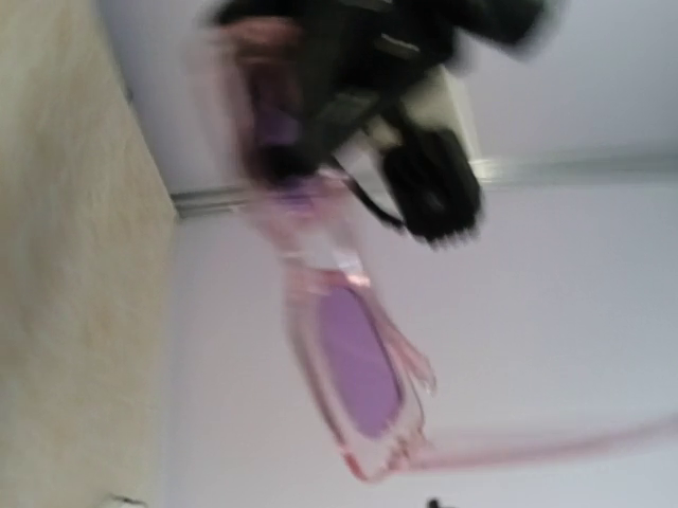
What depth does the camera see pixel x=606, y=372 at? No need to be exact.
Approximately 28 inches
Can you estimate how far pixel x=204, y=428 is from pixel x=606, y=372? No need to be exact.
Approximately 22 inches
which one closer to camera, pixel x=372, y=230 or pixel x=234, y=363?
Pixel x=234, y=363
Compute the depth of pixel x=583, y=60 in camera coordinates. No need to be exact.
Approximately 29 inches
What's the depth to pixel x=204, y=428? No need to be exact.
Approximately 28 inches
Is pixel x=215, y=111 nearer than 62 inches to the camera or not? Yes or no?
Yes
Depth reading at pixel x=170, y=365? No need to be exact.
Approximately 30 inches
